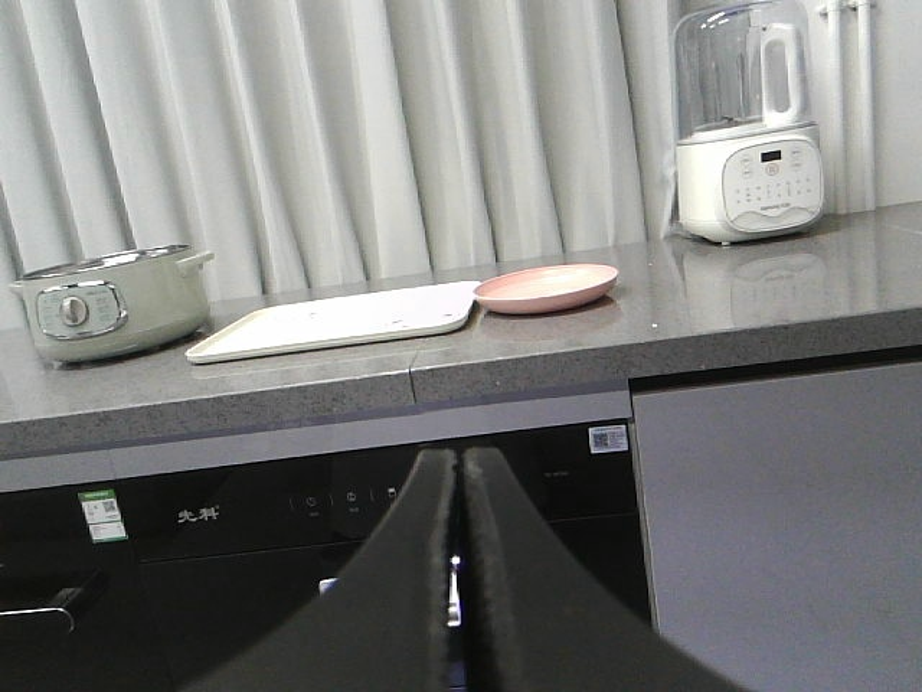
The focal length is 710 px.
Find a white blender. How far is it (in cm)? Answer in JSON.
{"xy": [746, 150], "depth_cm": 106.8}
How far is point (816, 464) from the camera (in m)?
0.750
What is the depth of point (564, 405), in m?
0.760
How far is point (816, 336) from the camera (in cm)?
71.0
